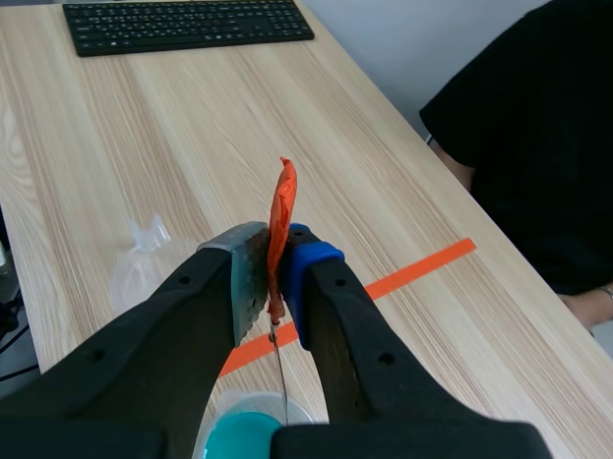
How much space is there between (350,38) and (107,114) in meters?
0.553

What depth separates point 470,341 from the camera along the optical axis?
1.524 feet

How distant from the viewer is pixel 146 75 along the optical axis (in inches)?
23.21

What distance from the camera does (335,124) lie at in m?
0.621

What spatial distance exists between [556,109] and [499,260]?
23.2 cm

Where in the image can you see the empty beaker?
(149,261)

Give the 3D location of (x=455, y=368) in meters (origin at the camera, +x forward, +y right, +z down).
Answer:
(0.442, 0.172, 0.161)

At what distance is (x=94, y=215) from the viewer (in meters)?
0.449

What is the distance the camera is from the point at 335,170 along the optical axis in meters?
0.567

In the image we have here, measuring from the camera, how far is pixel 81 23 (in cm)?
59.8

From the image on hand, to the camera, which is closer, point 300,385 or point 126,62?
point 300,385

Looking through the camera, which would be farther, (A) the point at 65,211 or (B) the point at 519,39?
(B) the point at 519,39

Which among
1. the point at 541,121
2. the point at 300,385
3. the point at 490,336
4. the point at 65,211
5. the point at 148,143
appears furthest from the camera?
the point at 541,121

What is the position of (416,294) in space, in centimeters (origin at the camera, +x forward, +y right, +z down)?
(48.4, 13.9, 8.2)

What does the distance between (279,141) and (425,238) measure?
255mm

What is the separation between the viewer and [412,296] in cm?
48.1

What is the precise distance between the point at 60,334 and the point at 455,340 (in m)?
0.429

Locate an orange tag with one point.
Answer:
(283,207)

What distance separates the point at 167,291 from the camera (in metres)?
0.084
